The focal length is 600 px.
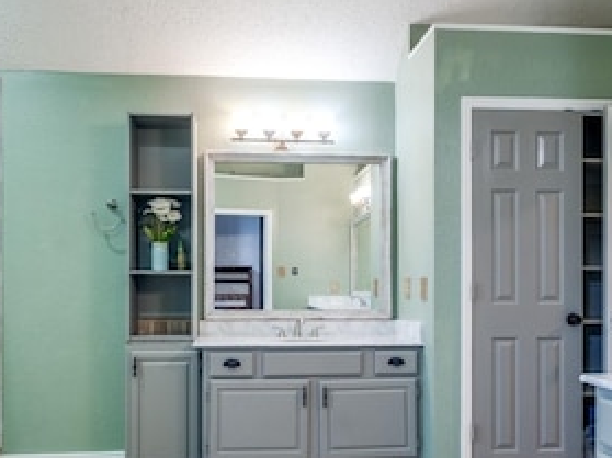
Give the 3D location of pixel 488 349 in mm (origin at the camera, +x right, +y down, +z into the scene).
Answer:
(977, 664, 3223)

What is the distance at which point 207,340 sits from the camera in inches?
136

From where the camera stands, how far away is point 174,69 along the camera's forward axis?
3881 mm

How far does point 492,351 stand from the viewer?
3.22 m

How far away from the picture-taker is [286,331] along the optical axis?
3784 millimetres

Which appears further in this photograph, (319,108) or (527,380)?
(319,108)

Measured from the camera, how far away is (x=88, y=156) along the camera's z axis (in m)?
3.84

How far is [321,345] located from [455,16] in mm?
2085

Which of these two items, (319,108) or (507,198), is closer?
(507,198)

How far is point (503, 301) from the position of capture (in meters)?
3.25

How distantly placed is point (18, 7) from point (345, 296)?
2.58 metres

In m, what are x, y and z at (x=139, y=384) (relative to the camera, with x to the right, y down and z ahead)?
(-0.99, 0.93, 3.43)

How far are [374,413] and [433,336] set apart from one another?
56cm

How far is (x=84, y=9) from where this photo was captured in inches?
139

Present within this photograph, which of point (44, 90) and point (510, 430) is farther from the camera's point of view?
point (44, 90)

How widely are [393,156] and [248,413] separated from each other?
186cm

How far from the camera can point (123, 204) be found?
150 inches

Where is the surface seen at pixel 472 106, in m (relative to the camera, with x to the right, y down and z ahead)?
(0.88, -0.64, 3.30)

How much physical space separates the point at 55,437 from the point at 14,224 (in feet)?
4.52

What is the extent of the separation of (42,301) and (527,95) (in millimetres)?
3123

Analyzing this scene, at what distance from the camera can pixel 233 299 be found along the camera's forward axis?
380 centimetres
